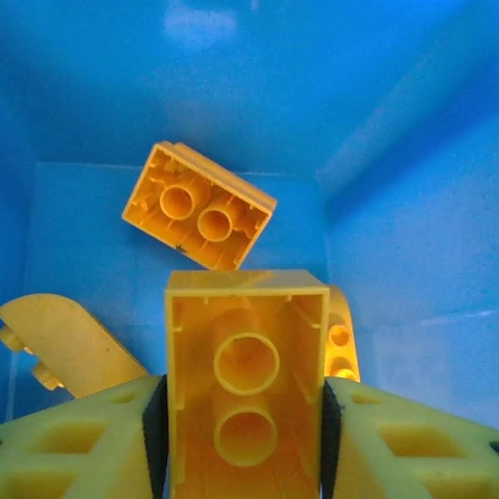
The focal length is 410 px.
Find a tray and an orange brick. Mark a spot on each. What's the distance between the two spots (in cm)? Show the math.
Tray: at (423, 207), depth ~ 12.0 cm
Orange brick: at (244, 359), depth ~ 8.6 cm
Gap across the image ~ 6.5 cm
Depth gap = 12.0 - 8.6 = 3.4 cm
Distance = sqrt(gap across the image**2 + depth gap**2) = sqrt(6.5**2 + 3.4**2) = 7.3 cm
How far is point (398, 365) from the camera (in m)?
0.13
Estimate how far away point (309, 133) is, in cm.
15.2
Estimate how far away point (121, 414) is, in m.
0.07
